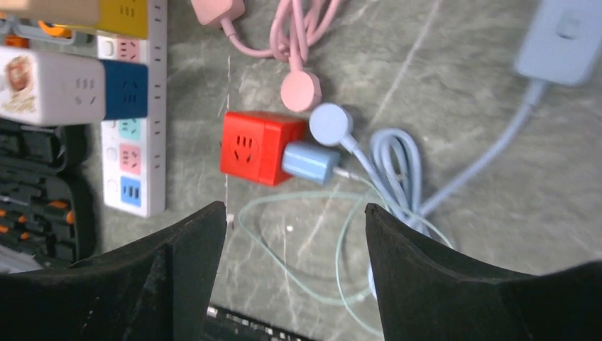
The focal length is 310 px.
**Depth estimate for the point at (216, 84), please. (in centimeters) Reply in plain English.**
The range from the camera to the point at (216, 84) is 34.5 cm.

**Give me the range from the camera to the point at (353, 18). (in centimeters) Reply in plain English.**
The distance between the lens and the point at (353, 18) is 28.1 cm.

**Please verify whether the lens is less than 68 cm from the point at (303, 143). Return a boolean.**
True

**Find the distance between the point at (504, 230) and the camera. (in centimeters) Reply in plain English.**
The distance between the lens and the point at (504, 230) is 27.0 cm.

